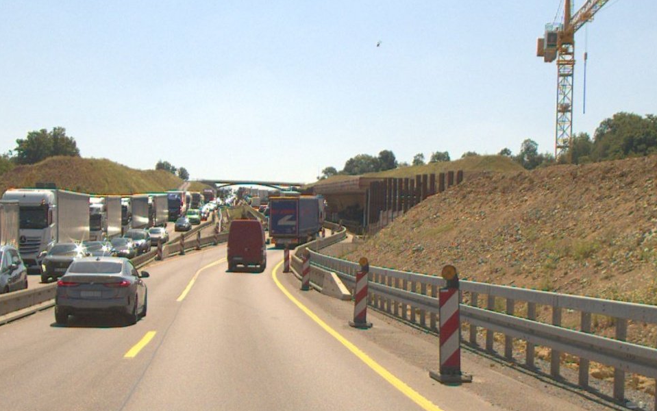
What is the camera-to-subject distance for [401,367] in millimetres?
16260

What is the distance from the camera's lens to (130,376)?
14418mm

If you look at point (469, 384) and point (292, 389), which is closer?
point (292, 389)

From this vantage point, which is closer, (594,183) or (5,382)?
(5,382)

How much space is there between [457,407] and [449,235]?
41.0 meters

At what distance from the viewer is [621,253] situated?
1214 inches

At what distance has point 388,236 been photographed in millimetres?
67594

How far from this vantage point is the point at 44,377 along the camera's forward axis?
46.0ft

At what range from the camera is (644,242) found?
30.8 meters

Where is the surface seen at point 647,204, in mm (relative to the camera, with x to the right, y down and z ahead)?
(9872, -4, 35000)

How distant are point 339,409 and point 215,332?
36.8ft

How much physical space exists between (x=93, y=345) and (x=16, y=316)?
6.68 m

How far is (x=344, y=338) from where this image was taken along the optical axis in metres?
21.5

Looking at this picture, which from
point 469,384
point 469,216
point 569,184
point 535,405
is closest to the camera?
point 535,405

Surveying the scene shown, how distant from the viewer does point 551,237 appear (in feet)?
129

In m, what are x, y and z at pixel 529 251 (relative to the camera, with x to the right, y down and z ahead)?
(6.98, 1.55, 38.88)

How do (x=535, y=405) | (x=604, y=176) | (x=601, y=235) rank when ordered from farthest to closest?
1. (x=604, y=176)
2. (x=601, y=235)
3. (x=535, y=405)

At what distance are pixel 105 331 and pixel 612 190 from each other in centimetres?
2297

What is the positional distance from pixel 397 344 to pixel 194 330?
469 centimetres

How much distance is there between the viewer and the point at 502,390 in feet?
46.0

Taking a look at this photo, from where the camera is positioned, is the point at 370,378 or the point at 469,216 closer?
the point at 370,378

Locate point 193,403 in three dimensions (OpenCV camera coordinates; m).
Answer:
(-1.47, 2.06, 11.91)

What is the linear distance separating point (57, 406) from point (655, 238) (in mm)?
20975
